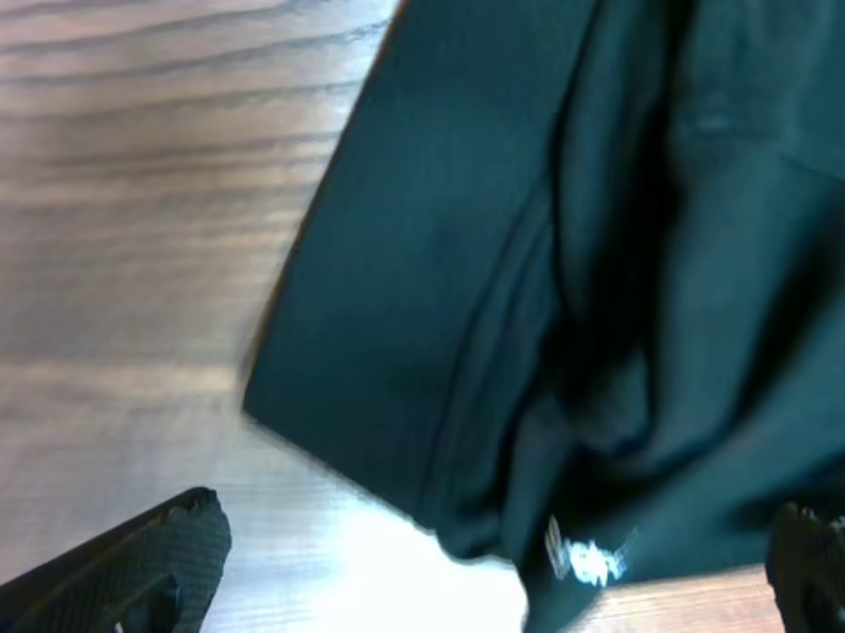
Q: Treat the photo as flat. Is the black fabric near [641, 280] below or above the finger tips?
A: above
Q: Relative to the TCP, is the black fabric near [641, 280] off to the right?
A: yep
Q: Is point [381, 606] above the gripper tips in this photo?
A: nope
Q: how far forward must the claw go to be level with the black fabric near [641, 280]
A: 6.9 centimeters
